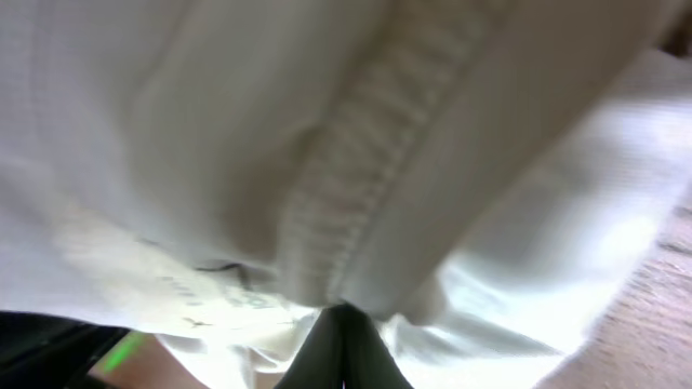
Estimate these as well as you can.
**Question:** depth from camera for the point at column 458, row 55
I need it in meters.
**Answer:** 0.068 m.

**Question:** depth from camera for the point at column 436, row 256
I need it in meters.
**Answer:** 0.095 m.

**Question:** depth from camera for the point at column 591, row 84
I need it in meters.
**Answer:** 0.064 m.

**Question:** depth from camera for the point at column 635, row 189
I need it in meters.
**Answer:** 0.072 m.

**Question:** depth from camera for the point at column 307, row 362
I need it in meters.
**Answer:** 0.062 m.

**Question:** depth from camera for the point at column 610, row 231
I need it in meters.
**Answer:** 0.078 m.

